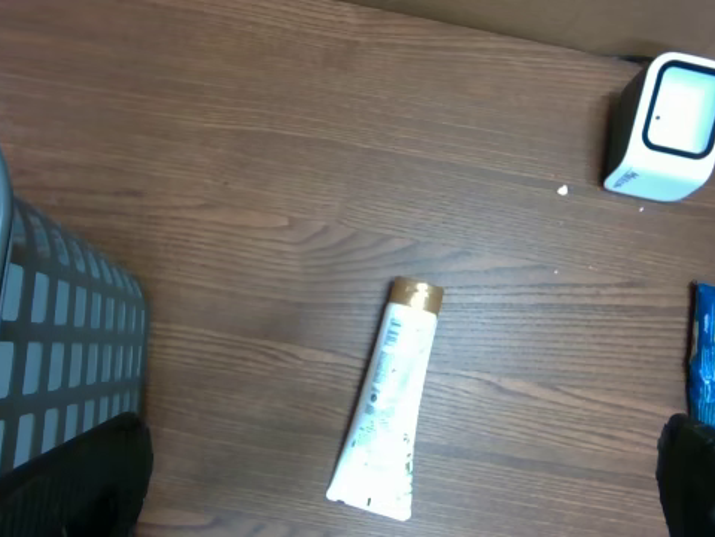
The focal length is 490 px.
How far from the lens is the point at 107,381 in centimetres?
35.8

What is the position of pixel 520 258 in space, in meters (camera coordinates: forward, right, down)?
(0.488, 0.169, -0.010)

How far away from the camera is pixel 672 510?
0.080 m

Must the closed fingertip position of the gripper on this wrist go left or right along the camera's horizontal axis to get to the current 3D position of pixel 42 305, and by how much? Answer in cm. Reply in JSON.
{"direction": "left", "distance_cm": 17.1}

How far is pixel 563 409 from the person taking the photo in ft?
1.517

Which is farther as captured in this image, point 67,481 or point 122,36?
point 122,36

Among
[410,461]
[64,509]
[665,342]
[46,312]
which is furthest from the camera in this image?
[665,342]

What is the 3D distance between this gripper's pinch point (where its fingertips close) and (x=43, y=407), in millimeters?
250

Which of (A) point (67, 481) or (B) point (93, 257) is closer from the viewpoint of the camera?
(A) point (67, 481)

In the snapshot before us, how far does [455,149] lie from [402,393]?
25.7cm

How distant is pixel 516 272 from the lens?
0.486 metres

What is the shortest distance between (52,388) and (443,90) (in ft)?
1.446

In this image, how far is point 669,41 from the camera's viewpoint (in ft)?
1.600

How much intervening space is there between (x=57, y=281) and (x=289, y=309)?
226 mm

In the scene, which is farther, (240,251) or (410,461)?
(240,251)

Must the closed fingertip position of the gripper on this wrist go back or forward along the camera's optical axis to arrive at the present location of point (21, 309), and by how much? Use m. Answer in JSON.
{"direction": "forward", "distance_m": 0.151}

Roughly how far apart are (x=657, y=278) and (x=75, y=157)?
2.007 ft

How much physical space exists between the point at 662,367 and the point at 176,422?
48.1 centimetres

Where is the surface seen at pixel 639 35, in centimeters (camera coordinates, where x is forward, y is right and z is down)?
(49.0, 30.2, -24.9)

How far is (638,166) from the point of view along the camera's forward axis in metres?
0.449

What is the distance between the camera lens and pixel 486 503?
448 mm

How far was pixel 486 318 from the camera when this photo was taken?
18.82 inches

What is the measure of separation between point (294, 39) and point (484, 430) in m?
0.454

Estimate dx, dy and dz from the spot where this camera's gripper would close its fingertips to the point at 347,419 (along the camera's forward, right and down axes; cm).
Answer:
(36.7, -1.5, 11.0)

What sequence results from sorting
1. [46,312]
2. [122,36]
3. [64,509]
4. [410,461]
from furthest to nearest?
[122,36] → [410,461] → [46,312] → [64,509]

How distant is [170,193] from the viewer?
50.1 cm

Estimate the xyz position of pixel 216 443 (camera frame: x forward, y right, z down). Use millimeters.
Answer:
(459, -130, 163)
